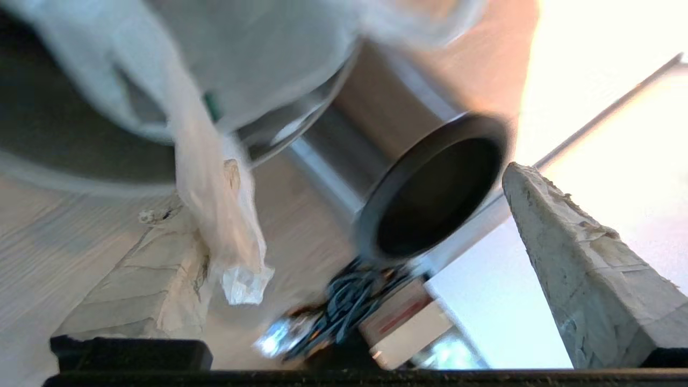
**Between the spot at 637,113 and the spot at 614,153, what's the distance (m)? A rough figure will do.**
0.15

**I want to know how far the spot at 398,180 is from the camera. Answer in m. A rough figure will do.**
0.29

**How far away does the spot at 637,113 sit from the point where this was shot (m)? A rough figure will do.**
1.09

